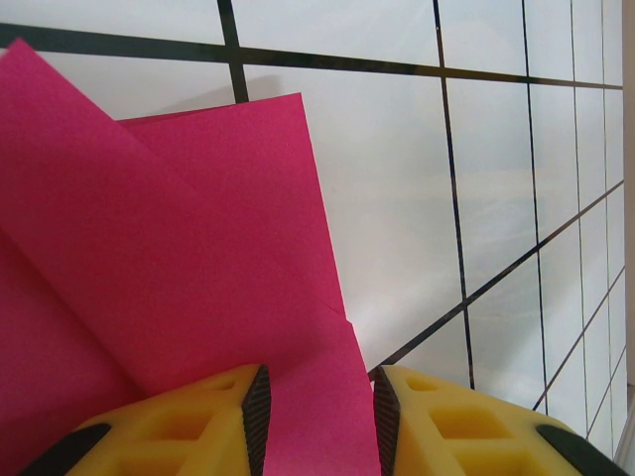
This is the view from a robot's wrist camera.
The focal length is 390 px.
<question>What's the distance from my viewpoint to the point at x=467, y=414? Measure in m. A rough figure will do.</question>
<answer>Approximately 0.07 meters.</answer>
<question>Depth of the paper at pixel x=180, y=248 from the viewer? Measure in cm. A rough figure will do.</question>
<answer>Approximately 8 centimeters.</answer>
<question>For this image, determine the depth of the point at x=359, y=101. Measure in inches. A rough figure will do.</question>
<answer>Approximately 5 inches.</answer>
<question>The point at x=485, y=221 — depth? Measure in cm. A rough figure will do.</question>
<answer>Approximately 19 centimeters.</answer>
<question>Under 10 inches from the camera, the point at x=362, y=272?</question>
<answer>Yep.</answer>
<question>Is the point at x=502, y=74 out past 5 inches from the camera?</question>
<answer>Yep.</answer>
